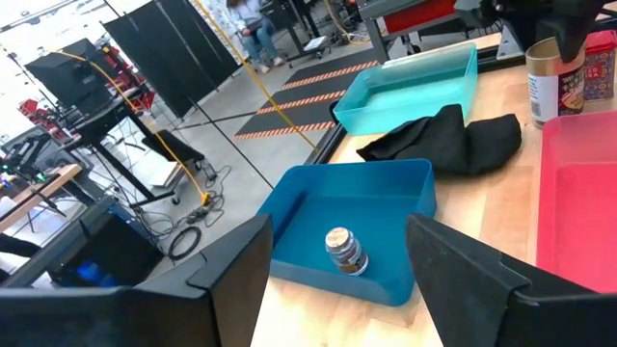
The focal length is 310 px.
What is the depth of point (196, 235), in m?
2.458
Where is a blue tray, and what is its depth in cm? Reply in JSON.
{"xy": [361, 197], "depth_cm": 51.5}
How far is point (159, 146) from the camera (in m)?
3.174
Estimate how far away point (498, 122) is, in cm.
45.1
